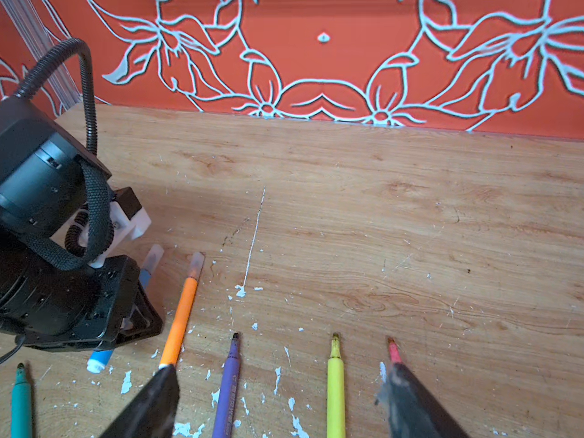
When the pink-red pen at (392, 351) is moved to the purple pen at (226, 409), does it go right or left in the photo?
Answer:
left
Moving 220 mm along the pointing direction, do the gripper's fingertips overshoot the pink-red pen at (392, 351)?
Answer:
Yes
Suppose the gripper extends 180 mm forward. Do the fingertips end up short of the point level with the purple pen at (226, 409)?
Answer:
No
